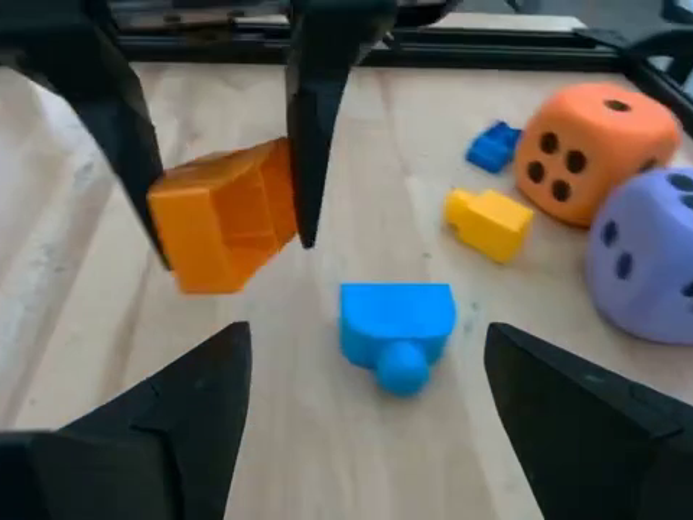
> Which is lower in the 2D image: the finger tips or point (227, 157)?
the finger tips
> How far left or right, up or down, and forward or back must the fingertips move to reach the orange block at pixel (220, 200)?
left 40 mm, up 27 mm, forward 30 mm
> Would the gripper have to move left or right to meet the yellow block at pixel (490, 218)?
right
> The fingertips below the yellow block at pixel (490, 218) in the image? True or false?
true
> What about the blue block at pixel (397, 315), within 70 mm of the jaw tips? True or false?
false
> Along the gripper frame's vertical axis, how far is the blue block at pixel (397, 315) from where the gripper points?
down 58 mm
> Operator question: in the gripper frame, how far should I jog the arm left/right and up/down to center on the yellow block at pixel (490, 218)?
right 97 mm, down 26 mm
